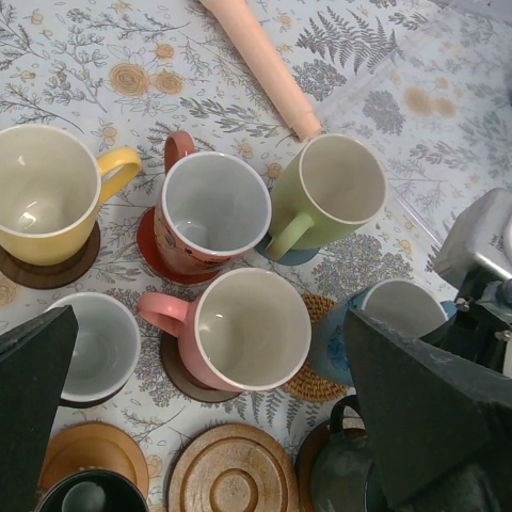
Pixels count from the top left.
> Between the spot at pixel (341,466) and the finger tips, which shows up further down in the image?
In the image, the spot at pixel (341,466) appears further down.
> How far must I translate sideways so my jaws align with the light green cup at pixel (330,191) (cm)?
11 cm right to line up with the light green cup at pixel (330,191).
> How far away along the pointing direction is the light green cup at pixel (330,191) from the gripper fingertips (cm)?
Something like 25 cm.
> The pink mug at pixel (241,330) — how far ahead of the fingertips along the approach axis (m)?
Looks like 0.13 m.
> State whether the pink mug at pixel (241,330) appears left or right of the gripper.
For the pink mug at pixel (241,330), it's right.
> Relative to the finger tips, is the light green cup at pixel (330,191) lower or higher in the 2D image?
In the 2D image, the light green cup at pixel (330,191) appears higher than the finger tips.
